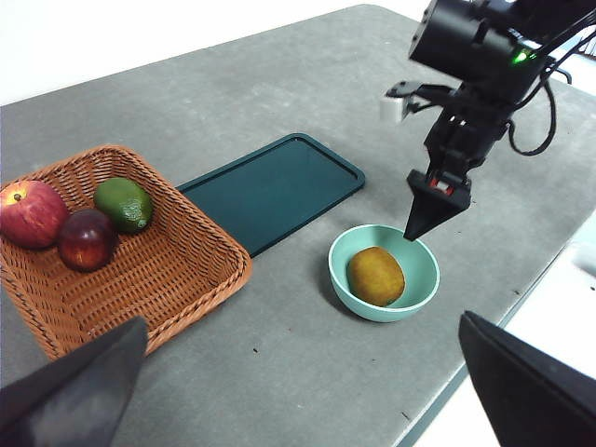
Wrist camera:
Which half of the photo could you skip when looking for the green fruit seen at (118, 196), right or left?
(1) left (2) right
2
Which side of the green fruit seen at (118, 196) is its far side from the gripper, right or left, as the camera sees it?
(1) right (2) left
2
